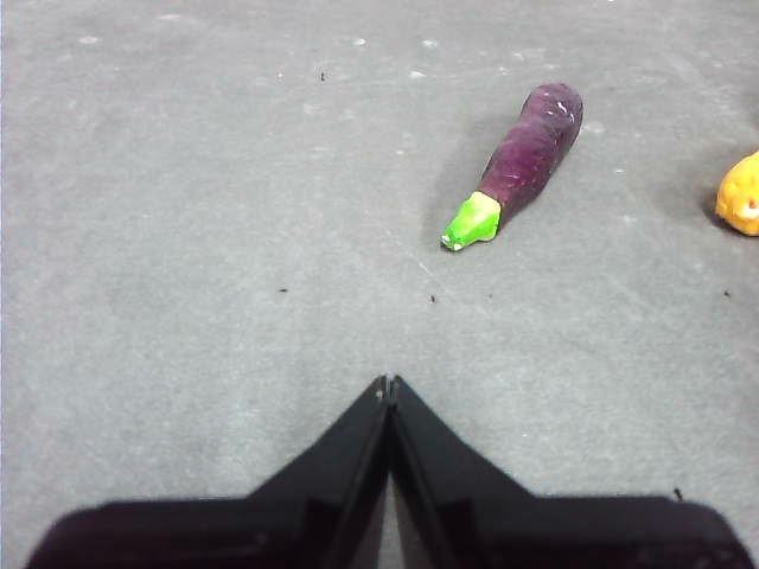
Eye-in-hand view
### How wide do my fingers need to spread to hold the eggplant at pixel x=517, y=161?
3.6 cm

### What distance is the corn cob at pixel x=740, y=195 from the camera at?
29.4 cm

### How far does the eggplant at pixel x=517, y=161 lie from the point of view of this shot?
30.0 cm

